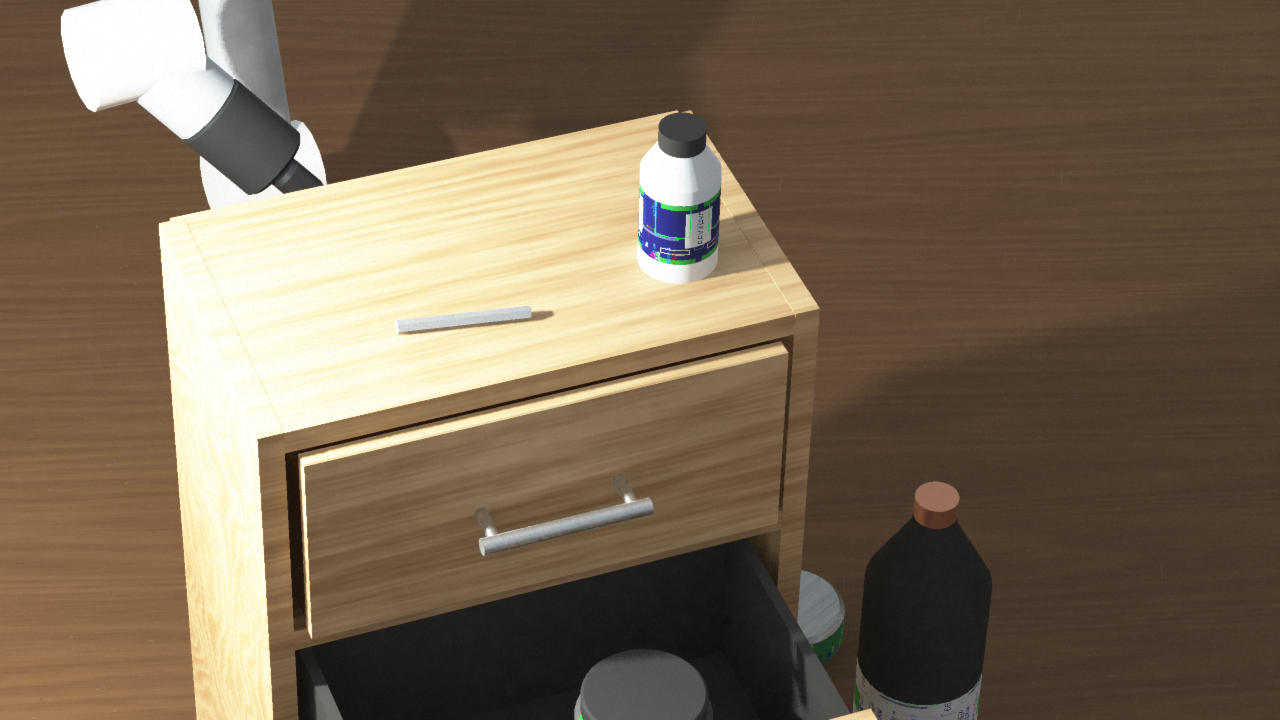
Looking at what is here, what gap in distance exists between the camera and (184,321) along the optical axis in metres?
2.38

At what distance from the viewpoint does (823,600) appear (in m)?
2.84

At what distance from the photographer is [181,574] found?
289.2cm

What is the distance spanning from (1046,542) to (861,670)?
0.38 metres

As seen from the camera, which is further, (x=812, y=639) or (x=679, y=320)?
(x=812, y=639)

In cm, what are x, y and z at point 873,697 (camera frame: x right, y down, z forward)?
(16.3, 23.5, 260.6)

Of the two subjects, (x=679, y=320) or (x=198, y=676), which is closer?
(x=679, y=320)

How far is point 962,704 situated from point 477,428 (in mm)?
498

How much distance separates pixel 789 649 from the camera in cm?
243.6

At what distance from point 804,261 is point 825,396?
0.577ft

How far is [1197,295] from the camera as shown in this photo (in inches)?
125.18

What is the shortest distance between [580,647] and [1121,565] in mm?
581

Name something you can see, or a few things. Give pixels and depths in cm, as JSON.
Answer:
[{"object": "bottle", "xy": [924, 618], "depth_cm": 253.7}]

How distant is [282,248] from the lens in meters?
2.37

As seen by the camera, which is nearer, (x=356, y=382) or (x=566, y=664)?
(x=356, y=382)

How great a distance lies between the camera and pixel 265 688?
2394 mm

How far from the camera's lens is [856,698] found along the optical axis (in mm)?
2636

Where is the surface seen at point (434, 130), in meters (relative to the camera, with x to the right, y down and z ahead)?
(-0.183, -0.205, 3.330)
